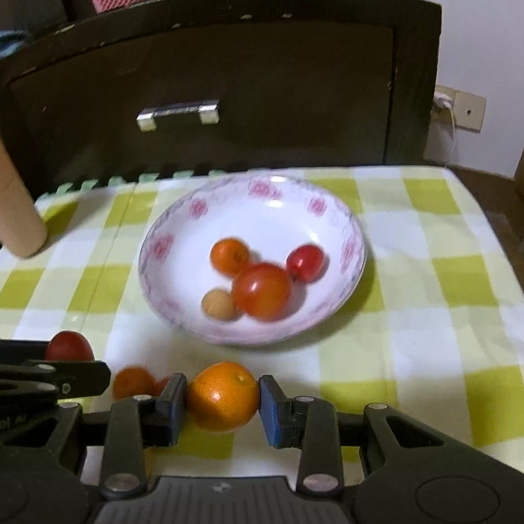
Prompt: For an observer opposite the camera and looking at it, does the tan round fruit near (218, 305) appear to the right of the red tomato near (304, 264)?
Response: Yes

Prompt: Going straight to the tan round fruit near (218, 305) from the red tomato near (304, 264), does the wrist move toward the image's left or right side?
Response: Left

